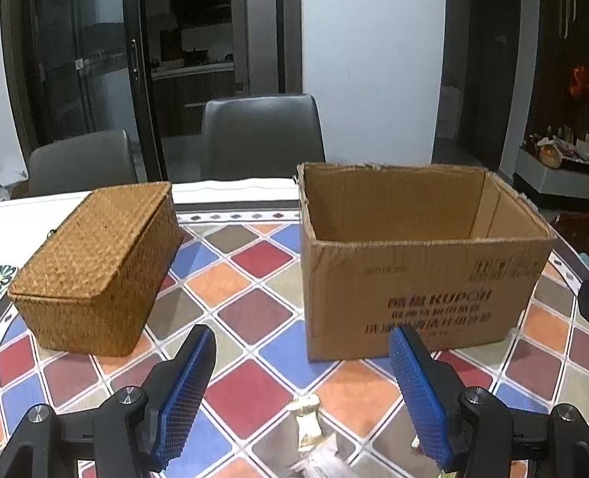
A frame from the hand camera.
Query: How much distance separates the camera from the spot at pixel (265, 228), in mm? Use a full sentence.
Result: From the lens, the spot at pixel (265, 228) is about 536 mm away.
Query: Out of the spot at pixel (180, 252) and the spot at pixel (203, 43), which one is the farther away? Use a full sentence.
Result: Between the spot at pixel (180, 252) and the spot at pixel (203, 43), the more distant from the lens is the spot at pixel (203, 43).
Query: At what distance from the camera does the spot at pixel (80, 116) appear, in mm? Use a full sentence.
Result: The spot at pixel (80, 116) sits 1421 mm from the camera.
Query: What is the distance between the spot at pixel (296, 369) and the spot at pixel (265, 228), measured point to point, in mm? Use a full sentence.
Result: A straight line from the spot at pixel (296, 369) to the spot at pixel (265, 228) would be 268 mm long.
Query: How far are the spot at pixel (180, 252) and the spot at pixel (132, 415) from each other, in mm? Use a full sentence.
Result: The actual distance between the spot at pixel (180, 252) and the spot at pixel (132, 415) is close to 441 mm.
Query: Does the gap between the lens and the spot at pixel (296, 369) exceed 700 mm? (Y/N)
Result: N
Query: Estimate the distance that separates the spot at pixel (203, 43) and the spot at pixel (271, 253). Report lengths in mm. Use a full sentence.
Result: The straight-line distance between the spot at pixel (203, 43) and the spot at pixel (271, 253) is 3490 mm.
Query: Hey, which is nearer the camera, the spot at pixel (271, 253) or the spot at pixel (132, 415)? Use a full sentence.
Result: Depth-wise, of the spot at pixel (271, 253) and the spot at pixel (132, 415), the nearer is the spot at pixel (132, 415).
